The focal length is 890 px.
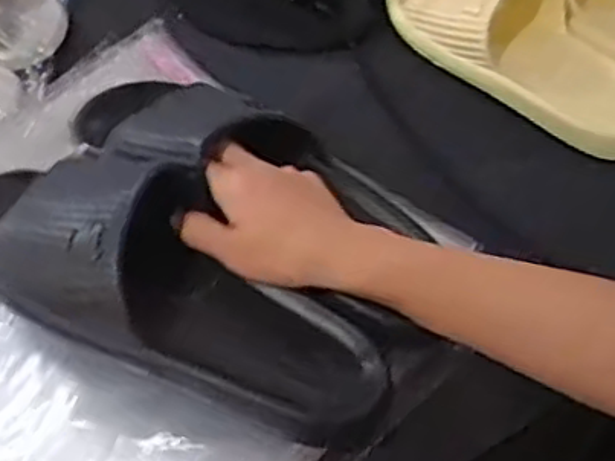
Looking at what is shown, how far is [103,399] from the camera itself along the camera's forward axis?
49.0cm

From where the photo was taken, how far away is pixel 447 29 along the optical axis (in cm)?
71.8

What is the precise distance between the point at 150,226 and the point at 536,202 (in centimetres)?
30.7

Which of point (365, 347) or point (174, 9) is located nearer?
point (365, 347)

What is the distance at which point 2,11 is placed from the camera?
0.679m

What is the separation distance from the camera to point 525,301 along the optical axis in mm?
509

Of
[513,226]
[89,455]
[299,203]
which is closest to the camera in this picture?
[89,455]

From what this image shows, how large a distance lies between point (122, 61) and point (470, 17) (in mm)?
274

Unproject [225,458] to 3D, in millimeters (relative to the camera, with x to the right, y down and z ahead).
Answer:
(-43, 119, 465)

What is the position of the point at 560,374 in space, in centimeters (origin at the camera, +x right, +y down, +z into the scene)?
(14.3, 8.1, 50.4)

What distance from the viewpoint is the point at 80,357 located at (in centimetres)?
49.2

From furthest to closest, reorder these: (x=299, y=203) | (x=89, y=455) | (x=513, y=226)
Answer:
(x=513, y=226) > (x=299, y=203) > (x=89, y=455)

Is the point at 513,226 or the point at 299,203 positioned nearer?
the point at 299,203

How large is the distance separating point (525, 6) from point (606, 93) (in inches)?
3.75

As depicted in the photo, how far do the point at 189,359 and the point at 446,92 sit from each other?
1.132ft

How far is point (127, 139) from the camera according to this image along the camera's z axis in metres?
0.567

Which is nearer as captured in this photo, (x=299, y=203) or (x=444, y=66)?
(x=299, y=203)

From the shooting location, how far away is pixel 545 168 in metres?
0.674

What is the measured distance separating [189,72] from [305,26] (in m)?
0.126

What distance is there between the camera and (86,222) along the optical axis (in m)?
0.495

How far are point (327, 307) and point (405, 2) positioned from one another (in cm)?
33.9

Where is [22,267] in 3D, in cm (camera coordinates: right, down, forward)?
(-16.0, 2.1, 49.6)

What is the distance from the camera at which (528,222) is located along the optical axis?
2.256 feet
